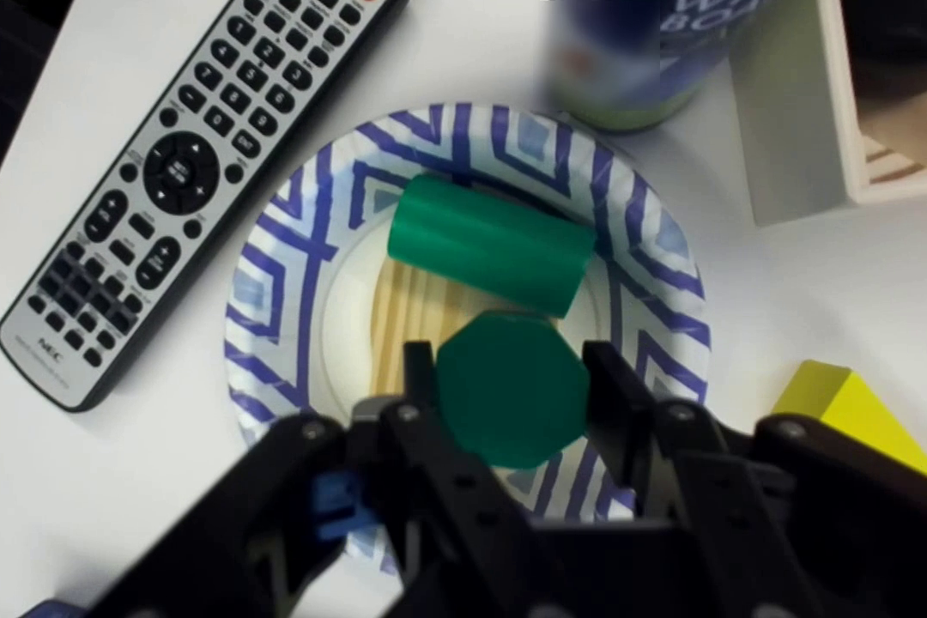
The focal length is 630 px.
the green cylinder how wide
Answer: 0.030 m wide.
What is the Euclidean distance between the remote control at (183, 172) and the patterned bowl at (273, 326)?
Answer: About 0.066 m, straight-line.
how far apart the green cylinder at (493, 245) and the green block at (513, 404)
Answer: Somewhere around 0.057 m.
